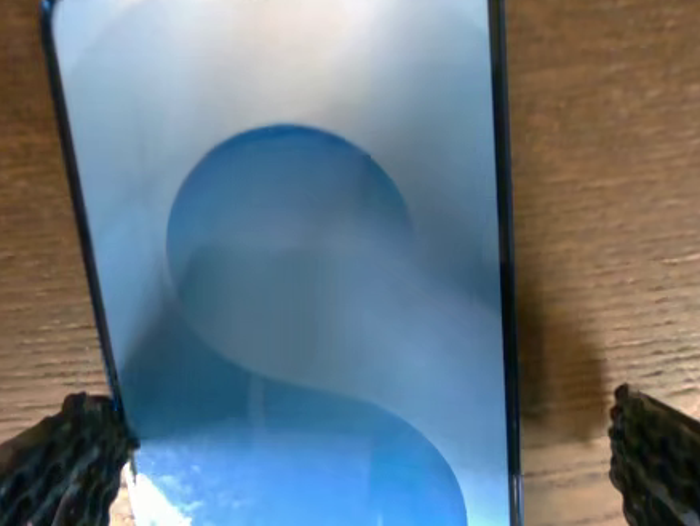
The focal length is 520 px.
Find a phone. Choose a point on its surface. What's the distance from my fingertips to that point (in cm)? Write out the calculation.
Where the fingertips would meet: at (366, 423), depth ≈ 9.5 cm
Phone: at (280, 79), depth ≈ 8.4 cm
Forward = object depth - fingertip depth = 8.4 - 9.5 = -1.1 cm
Right of the fingertips ≈ -1.4 cm
Down from the fingertips ≈ -6.0 cm
Distance = sqrt(forward^2 + right^2 + down^2) = sqrt((-1.1)^2 + (-1.4)^2 + (-6.0)^2) = 6.3 cm
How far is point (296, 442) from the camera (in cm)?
9.3
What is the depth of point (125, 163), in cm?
8.7
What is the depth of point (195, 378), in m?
0.09
